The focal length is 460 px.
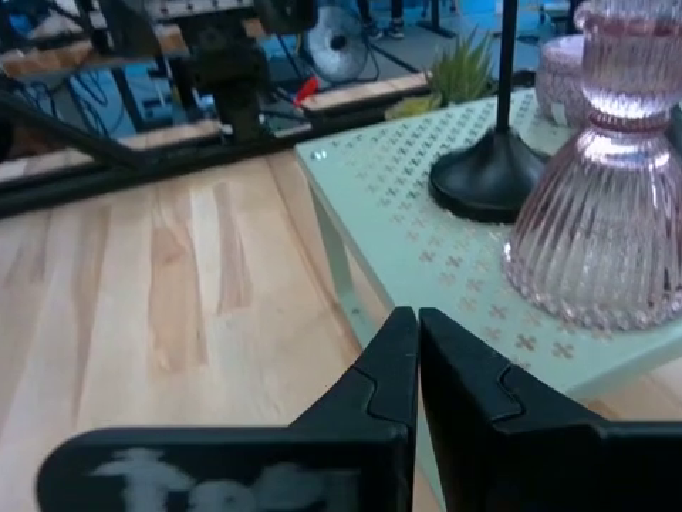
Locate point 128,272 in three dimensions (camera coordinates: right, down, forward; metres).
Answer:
(-0.198, 0.015, 0.451)

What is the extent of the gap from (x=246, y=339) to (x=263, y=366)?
0.033 metres

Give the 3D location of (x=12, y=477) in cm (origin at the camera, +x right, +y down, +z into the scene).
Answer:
(-19.7, 13.3, 29.6)

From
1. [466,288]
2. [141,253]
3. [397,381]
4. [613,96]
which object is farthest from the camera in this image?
[141,253]

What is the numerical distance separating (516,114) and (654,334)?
0.641 feet

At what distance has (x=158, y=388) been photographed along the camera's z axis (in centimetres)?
33.3

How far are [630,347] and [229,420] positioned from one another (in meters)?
0.243

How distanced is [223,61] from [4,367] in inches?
14.68

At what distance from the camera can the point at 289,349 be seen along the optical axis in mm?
344

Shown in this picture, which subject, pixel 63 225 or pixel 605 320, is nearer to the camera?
pixel 605 320

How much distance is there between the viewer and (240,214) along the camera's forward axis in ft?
1.675

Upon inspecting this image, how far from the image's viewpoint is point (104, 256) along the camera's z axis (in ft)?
1.575

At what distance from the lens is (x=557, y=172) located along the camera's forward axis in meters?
0.151

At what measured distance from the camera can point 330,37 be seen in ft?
10.593

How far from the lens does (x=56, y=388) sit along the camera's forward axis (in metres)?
0.348

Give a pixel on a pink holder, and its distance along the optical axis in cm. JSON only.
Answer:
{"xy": [611, 214], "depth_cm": 13.8}

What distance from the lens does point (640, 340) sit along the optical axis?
139 mm

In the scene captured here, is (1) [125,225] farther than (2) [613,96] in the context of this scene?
Yes
